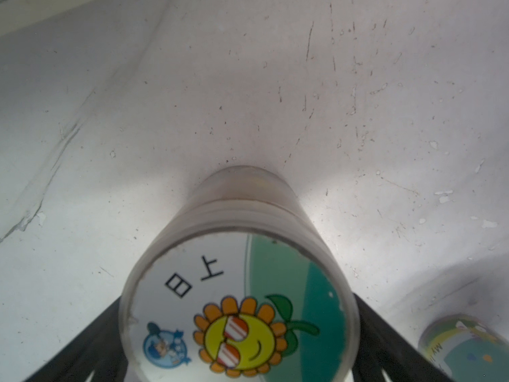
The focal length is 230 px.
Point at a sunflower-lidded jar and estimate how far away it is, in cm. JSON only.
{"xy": [237, 304], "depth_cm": 7.4}
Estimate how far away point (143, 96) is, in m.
0.15
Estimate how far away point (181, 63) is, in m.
0.14
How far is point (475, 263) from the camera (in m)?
0.16
